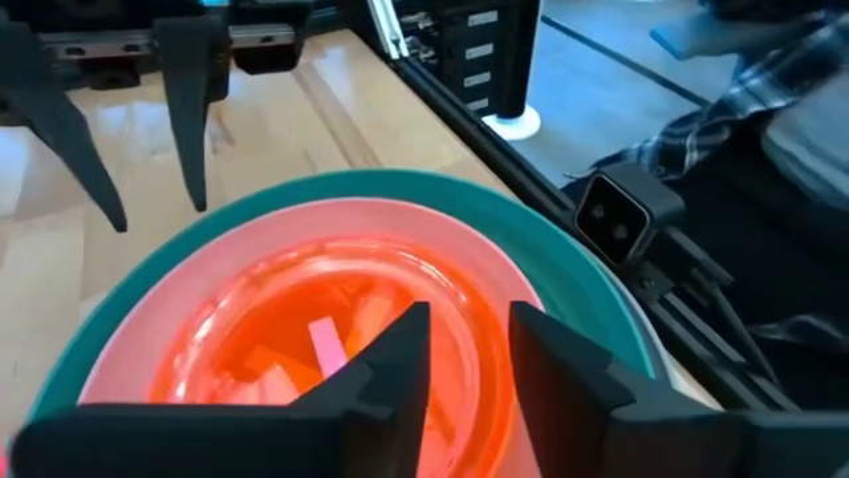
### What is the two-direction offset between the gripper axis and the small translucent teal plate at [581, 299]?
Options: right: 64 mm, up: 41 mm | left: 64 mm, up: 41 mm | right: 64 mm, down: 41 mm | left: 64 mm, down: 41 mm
right: 64 mm, down: 41 mm

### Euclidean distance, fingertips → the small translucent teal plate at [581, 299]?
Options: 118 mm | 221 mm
118 mm

